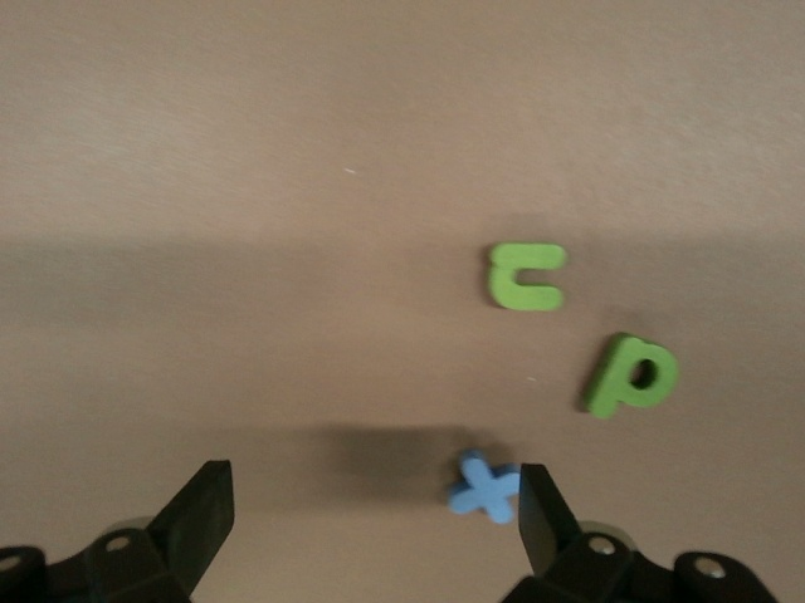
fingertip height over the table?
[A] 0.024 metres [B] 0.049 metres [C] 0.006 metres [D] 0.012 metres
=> A
